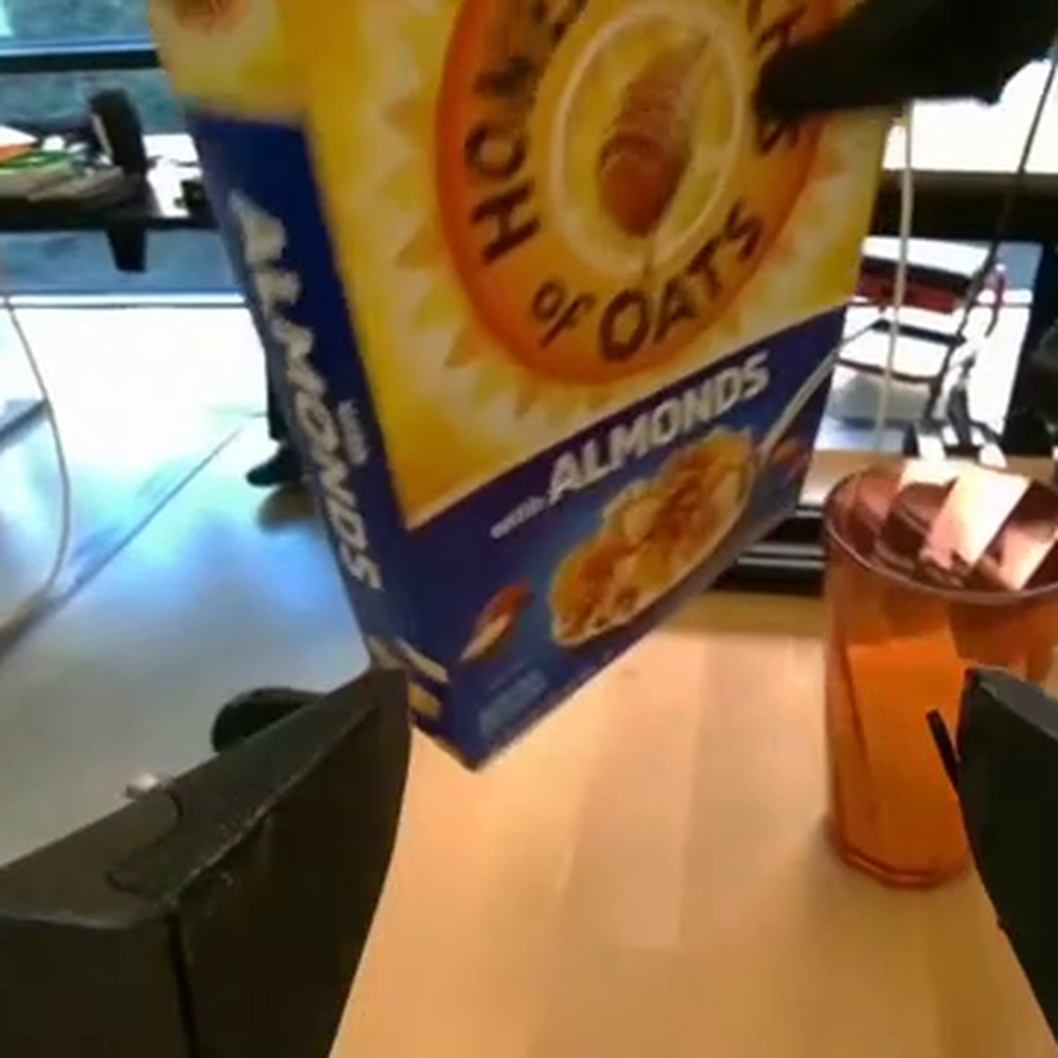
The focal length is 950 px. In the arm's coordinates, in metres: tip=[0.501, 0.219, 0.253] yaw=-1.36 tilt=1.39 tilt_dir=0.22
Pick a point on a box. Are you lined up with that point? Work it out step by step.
Box: at (548, 324)
Going straight down, the gripper lands: below the image
Gap right in the image: about -0.020 m
Gap up in the image: about 0.166 m
Image right, in the arm's axes = (cos(yaw), sin(yaw)) = (cos(-1.36), sin(-1.36)) = (0.209, -0.978)
Image up, in the arm's axes = (-sin(yaw), cos(yaw)) = (0.978, 0.209)
Move = gap right * image right + gap up * image up = -0.020 * (0.209, -0.978) + 0.166 * (0.978, 0.209) = (0.158, 0.054) m
Goal = tip + move = (0.501, 0.219) + (0.158, 0.054) = (0.659, 0.273) m
Length of the move = sqrt(0.158^2 + 0.054^2) = 0.167 m
Lined up (within 0.02 m)? 0.167 >= 0.02, so no
